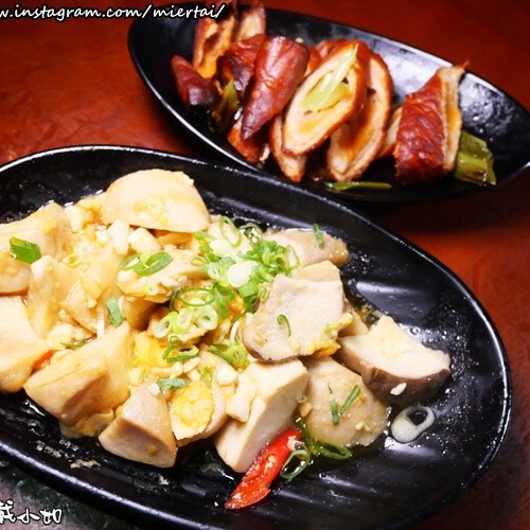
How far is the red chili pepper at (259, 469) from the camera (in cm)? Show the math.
Edges: (293, 428), (240, 509)
Physical size: about 3.8 cm
Size in pixels = sqrt((293 - 240)^2 + (509 - 428)^2) = 97 px
Focal length: about 610 px
Distance = focal length * physical size / size in pixels = 610 * 3.8 / 97 = 23.9 cm
